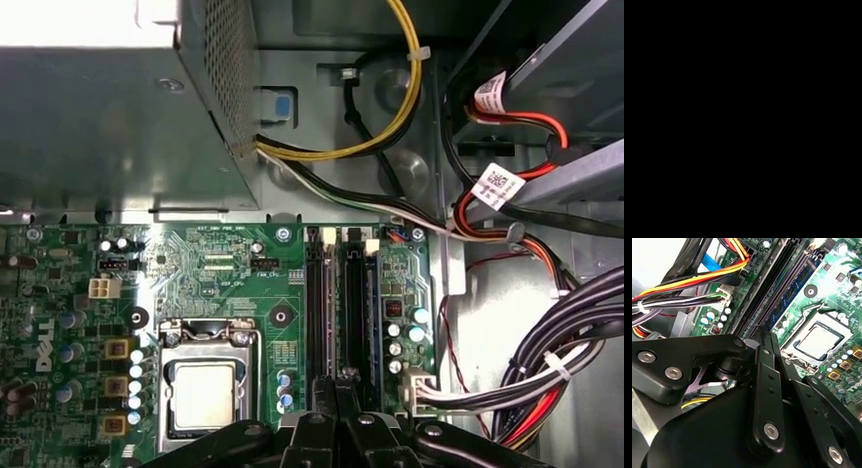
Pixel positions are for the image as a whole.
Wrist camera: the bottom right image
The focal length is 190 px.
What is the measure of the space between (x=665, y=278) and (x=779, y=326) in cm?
11.3

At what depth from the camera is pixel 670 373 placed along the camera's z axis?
7.5 cm

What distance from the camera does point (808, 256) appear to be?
0.476ft

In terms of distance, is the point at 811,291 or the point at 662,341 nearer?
the point at 662,341

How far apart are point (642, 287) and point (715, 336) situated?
0.143 meters

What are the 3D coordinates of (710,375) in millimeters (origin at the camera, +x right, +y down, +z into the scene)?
(-22, 14, 117)

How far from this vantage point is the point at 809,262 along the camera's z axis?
149mm

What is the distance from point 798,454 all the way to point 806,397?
0.098 feet

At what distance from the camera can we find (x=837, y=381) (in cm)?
22.8

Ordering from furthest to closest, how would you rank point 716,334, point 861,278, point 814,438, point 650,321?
point 650,321
point 716,334
point 861,278
point 814,438

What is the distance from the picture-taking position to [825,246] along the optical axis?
0.427ft

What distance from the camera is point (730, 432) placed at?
0.067 metres

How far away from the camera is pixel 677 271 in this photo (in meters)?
0.119

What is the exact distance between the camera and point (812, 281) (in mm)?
163

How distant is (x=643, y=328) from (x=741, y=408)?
15.7 cm

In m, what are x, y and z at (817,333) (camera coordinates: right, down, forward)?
(0.070, -0.020, 0.187)

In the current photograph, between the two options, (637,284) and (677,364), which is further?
(637,284)
